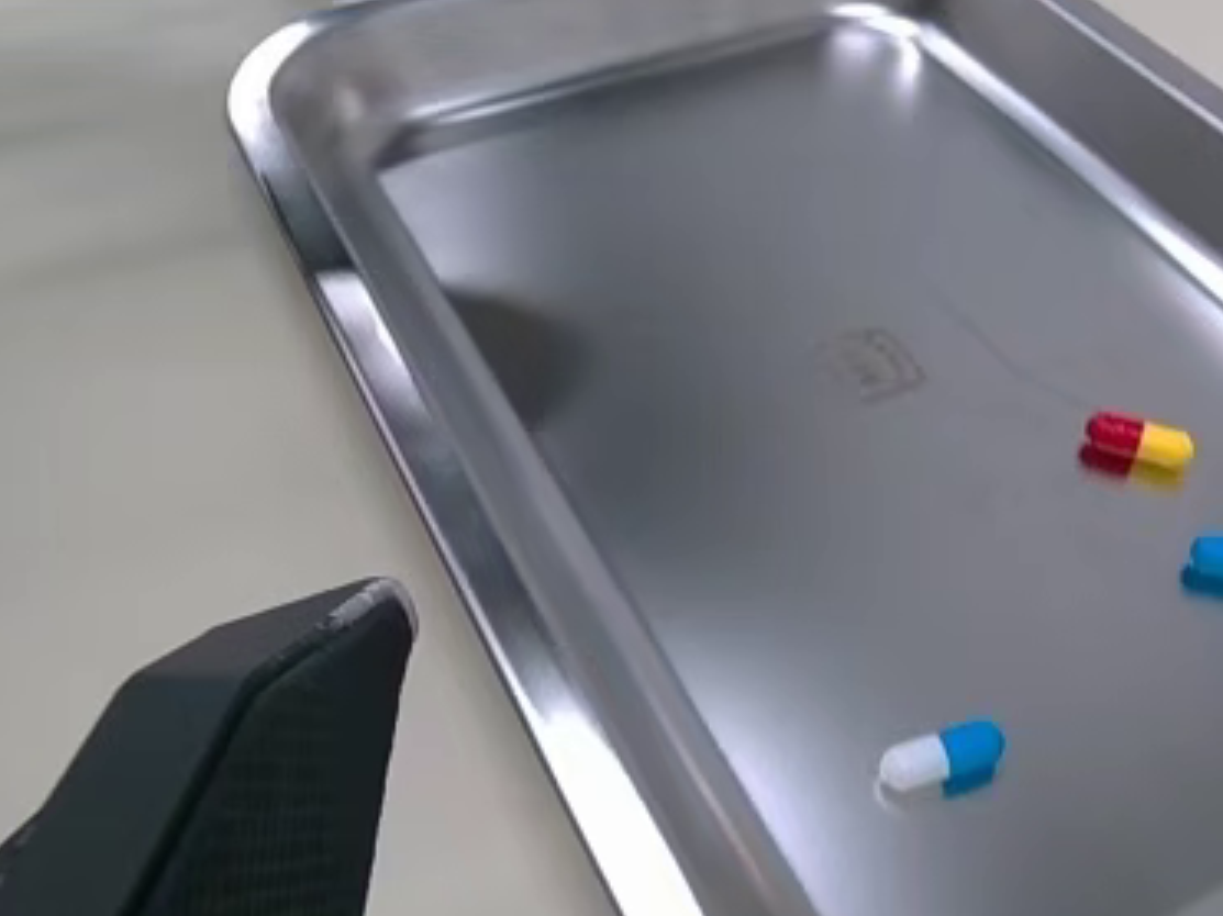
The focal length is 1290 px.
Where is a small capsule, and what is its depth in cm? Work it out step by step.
Location: (957, 759)
Endpoints: (881, 757), (1000, 757)
Apparent size = 1000 − 881 = 119 px
True size ≈ 1.9 cm
Depth = focal length × true size / apparent size = 1290 × 1.9 / 119 = 20.6 cm
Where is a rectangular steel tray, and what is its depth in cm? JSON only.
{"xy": [736, 255], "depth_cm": 29.3}
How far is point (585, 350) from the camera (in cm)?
26.9
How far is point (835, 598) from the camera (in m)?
0.229
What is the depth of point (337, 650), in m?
0.085
